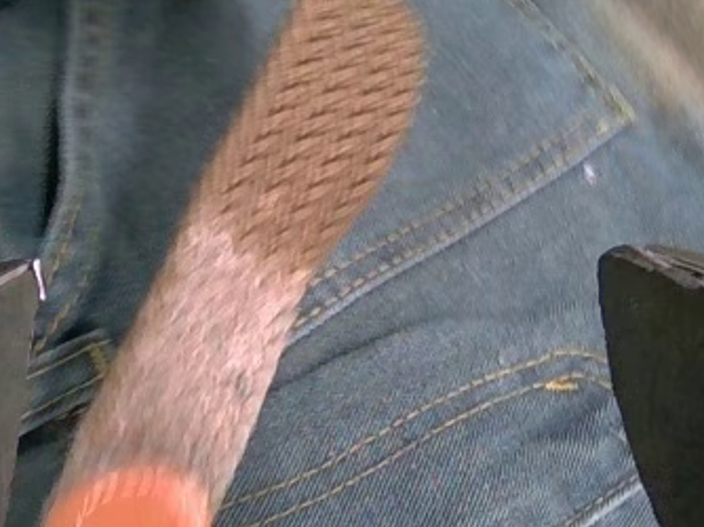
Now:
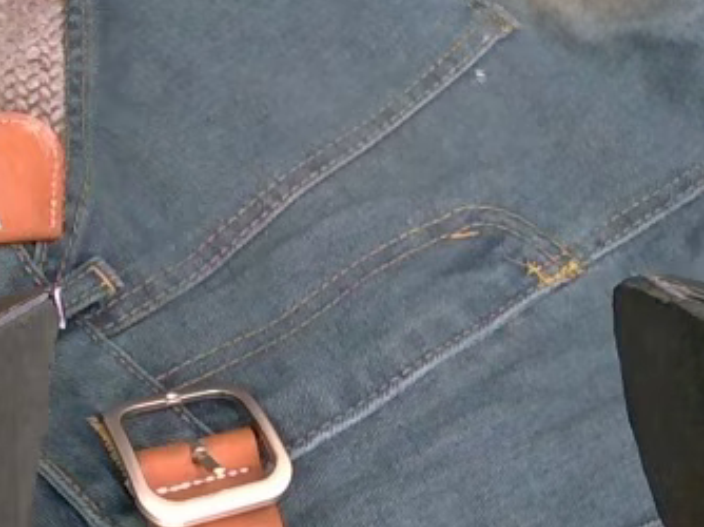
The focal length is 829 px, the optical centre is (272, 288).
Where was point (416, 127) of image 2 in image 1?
[514, 227]
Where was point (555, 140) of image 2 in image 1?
hidden
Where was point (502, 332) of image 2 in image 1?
out of view
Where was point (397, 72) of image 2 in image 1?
[497, 148]
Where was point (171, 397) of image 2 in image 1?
out of view
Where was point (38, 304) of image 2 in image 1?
on the gripper
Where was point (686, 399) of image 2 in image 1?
on the gripper
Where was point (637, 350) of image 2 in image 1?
on the gripper
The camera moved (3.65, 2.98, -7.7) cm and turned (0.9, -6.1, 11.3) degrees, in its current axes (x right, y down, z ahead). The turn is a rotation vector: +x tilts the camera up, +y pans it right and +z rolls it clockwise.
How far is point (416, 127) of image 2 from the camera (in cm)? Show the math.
Same point in image 1: (514, 227)
Lens distortion: small
Without the rotation = (514, 227) rotated by (-0.9, 6.1, -11.3) degrees = (596, 181)
Shift in x = 596 - 416 = 180 px
Pixels from centre = 596 - 272 = 324 px
Depth = (focal length * move right - pixels from centre * move ahead) / shift = (829 * 3.65 - 324 * (-7.7)) / 180 = (3025.85 - (-2494.8)) / 180 = 5520.65 / 180 = 30.7 cm
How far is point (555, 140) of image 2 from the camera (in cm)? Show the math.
Same point in image 1: hidden, so can't triangulate
Depth by eye: about 31.0 cm
